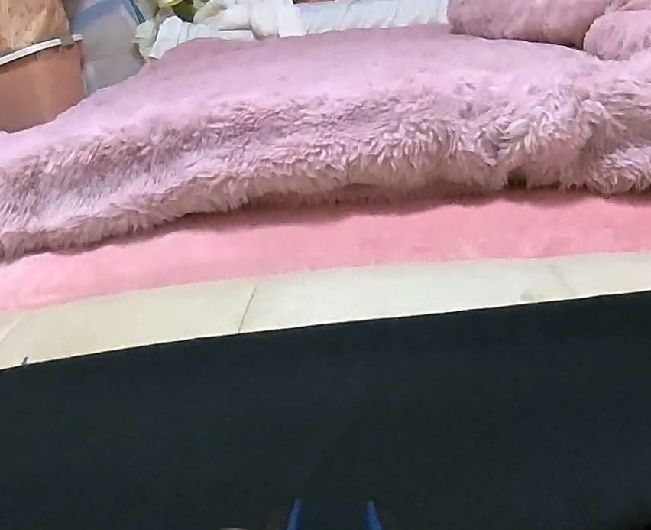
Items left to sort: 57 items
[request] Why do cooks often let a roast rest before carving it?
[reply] Resting helps the meat hold on to its juices, so less runs out when it is cut.
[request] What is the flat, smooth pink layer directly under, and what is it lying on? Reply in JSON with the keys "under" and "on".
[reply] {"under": "fluffy blanket", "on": "tiled floor"}
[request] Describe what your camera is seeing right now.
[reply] A fluffy pinkish-purple blanket lies over a flat pink layer on a pale tiled floor, with a black surface in the foreground and some containers and white items at the back.
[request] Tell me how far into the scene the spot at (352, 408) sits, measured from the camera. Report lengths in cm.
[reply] I'd estimate 21.1 centimetres.
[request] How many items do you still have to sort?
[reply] There are 57 items left to sort.
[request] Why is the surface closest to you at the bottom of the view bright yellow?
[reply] It isn't yellow; it's black.
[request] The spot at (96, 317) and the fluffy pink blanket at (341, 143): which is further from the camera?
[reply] I'd go with the fluffy pink blanket at (341, 143).
